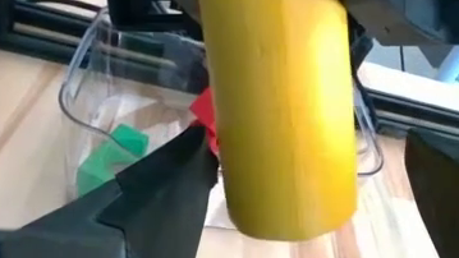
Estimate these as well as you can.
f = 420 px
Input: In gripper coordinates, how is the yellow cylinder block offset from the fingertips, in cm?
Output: Left 0.9cm, up 3.0cm, back 2.2cm.
